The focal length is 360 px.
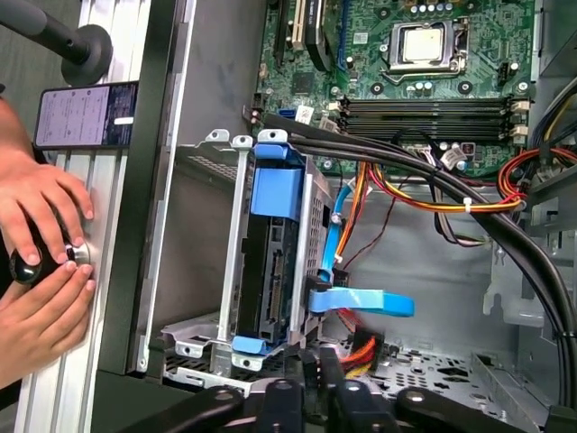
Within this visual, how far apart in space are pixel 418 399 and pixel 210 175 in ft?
0.76

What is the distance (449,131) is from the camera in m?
0.30

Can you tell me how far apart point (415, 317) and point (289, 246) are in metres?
0.17

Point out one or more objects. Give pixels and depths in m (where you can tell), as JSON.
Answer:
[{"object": "disk", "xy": [270, 270], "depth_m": 0.196}, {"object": "phone", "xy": [87, 115], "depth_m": 0.432}, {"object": "orange connector", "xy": [365, 349]}]

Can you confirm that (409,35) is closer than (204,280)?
No

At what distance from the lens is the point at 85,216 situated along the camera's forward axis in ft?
1.38

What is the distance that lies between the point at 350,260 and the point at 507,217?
0.15 meters

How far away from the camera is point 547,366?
229 millimetres

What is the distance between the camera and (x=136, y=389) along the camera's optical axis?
0.19 m

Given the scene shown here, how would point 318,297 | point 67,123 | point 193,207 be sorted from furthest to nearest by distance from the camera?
point 67,123, point 193,207, point 318,297

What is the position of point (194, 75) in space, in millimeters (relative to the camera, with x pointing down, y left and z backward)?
(-107, 70, -261)

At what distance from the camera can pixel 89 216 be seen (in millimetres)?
422

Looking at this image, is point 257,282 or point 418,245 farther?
point 418,245

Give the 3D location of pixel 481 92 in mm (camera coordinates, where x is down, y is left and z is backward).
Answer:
(-111, -167, -305)

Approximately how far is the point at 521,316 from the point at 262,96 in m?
0.29

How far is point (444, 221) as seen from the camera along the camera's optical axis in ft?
0.85

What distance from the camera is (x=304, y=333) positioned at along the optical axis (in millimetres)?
230

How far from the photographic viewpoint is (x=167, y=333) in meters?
0.20
